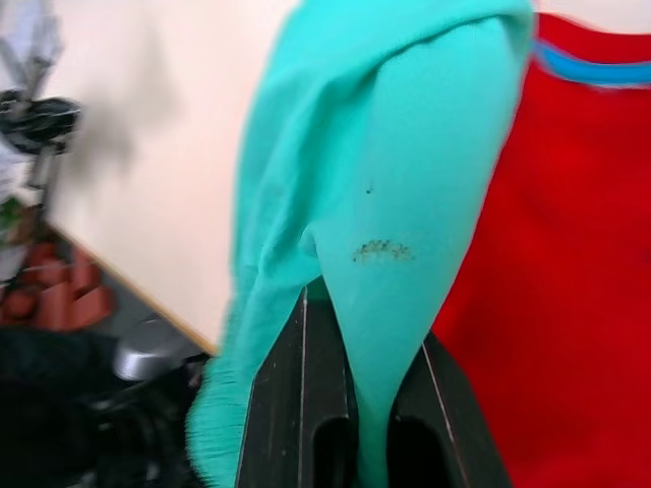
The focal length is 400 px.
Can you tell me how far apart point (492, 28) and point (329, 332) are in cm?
6.2

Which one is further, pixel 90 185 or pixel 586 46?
pixel 90 185

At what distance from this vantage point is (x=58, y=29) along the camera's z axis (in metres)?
0.561

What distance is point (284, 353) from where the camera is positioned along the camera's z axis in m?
0.063

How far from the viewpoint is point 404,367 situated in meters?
0.061

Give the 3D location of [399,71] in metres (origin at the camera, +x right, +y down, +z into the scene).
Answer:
(0.013, -0.031, 0.073)

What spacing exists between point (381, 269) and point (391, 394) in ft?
0.062

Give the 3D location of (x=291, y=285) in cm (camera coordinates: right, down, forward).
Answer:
(-0.9, 1.1, 9.8)

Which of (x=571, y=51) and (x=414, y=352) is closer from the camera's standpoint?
(x=414, y=352)

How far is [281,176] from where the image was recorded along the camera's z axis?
10.4 centimetres

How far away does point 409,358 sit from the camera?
0.061 metres

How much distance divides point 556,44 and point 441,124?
0.170m

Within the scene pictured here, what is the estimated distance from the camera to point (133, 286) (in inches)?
15.14

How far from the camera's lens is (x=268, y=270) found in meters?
0.102

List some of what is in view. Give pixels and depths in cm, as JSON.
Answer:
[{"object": "red t-shirt", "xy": [569, 234], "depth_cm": 17.9}]

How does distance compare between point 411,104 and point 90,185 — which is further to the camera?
point 90,185

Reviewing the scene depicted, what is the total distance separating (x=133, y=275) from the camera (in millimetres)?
385
